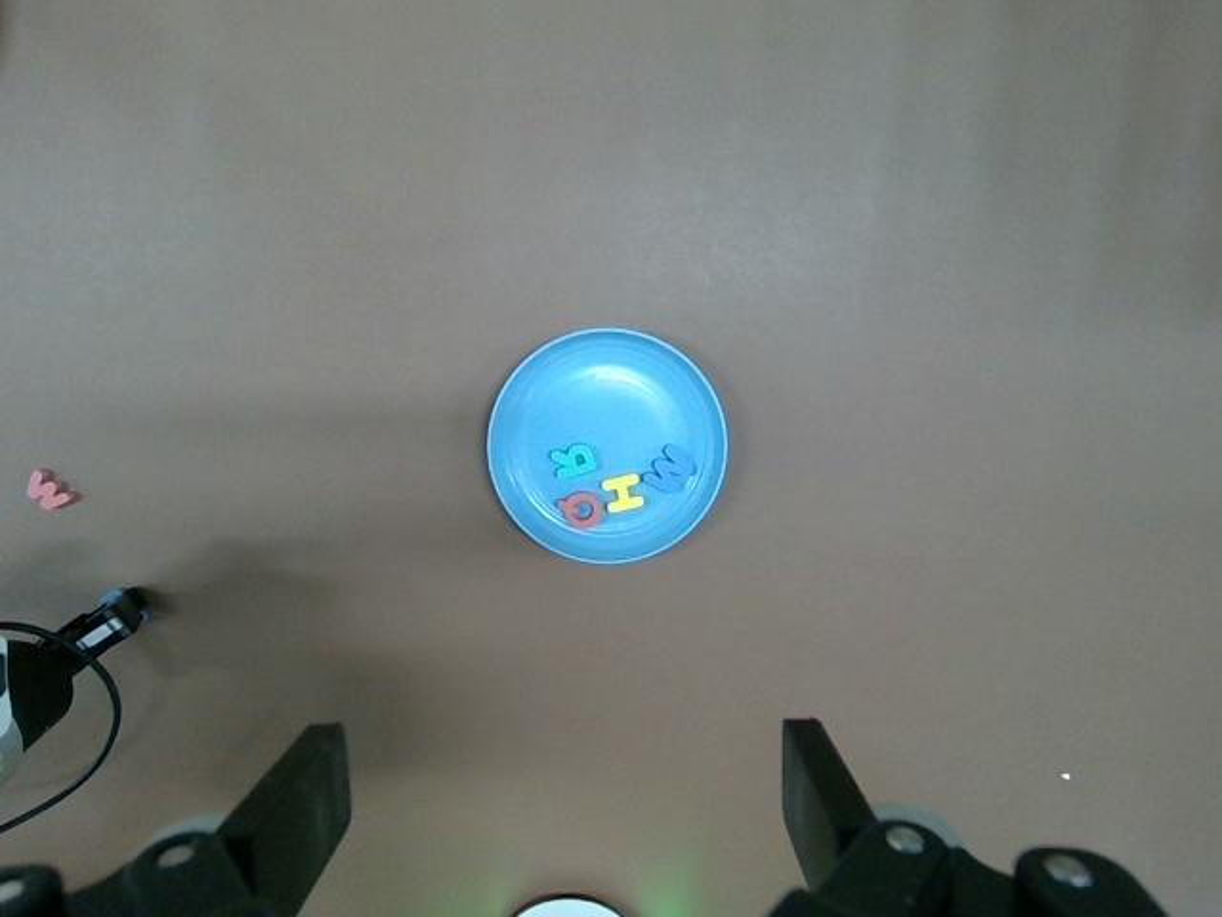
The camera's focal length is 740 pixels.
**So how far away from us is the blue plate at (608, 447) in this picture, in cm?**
Close to 62.6 cm.

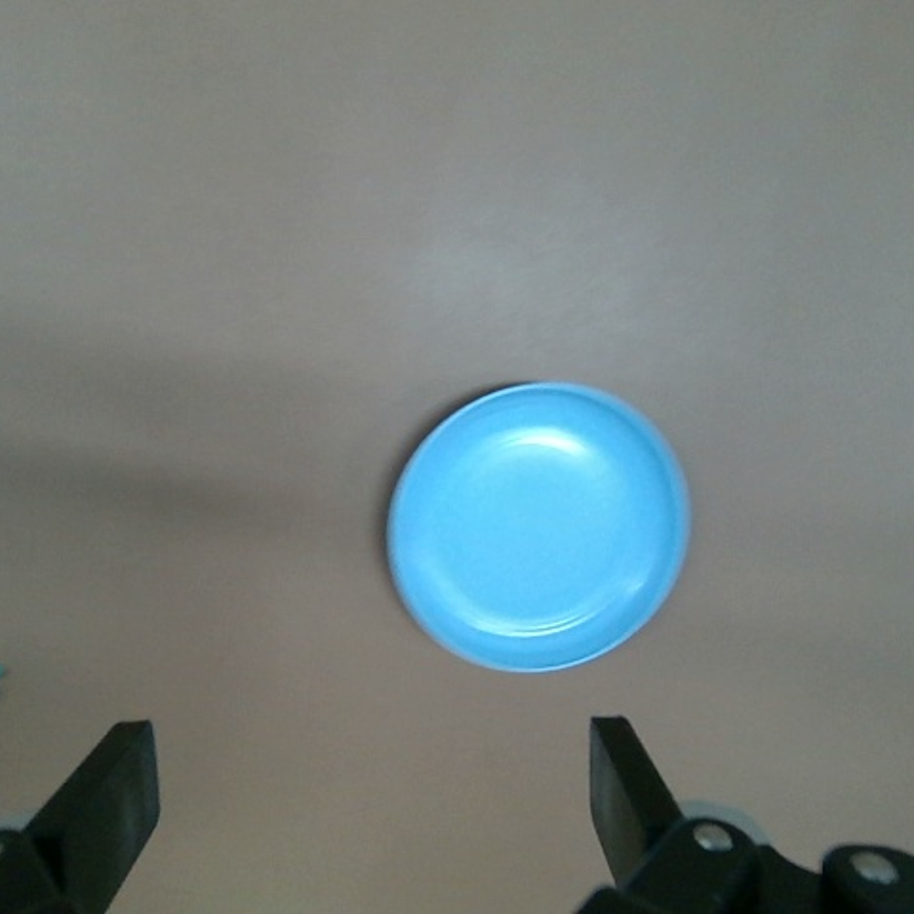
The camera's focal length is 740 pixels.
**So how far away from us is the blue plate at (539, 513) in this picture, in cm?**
Close to 50.1 cm.

